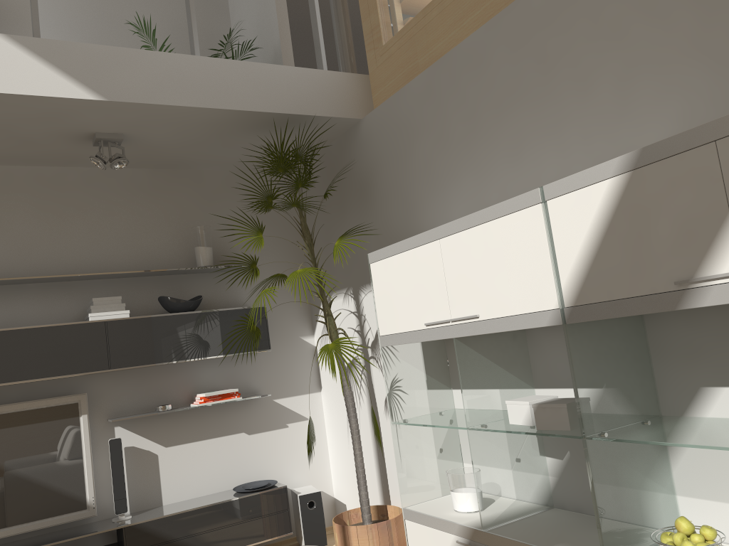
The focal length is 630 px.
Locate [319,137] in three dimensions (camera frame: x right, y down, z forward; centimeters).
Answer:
(-30, -90, 419)

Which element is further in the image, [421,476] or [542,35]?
[421,476]

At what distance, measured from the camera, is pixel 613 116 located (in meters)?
2.36

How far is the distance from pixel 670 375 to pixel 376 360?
2.03m

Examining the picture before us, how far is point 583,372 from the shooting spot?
6.89 ft

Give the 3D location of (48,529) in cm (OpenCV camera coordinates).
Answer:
(-186, 151, 372)

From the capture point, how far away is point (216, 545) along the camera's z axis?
3872 mm

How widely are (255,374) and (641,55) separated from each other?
3.21 meters

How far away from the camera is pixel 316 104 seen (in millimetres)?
3806

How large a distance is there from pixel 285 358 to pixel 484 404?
2243 millimetres

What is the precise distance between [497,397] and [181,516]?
2215 mm

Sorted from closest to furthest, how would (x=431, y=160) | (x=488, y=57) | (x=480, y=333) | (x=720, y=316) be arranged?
(x=720, y=316), (x=480, y=333), (x=488, y=57), (x=431, y=160)

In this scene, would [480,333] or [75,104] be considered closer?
[480,333]

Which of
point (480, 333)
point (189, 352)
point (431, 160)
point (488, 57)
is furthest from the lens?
point (189, 352)

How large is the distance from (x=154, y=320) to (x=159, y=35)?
3.07m

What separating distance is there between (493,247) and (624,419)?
759mm

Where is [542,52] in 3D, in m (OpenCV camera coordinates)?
(0.75, -0.92, 2.64)

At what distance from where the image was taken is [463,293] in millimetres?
2555

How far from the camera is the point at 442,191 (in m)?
3.29

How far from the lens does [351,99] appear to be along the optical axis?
12.9ft

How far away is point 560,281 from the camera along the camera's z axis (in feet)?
6.93

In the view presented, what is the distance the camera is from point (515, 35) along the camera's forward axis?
2771mm

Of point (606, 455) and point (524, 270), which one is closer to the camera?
point (606, 455)
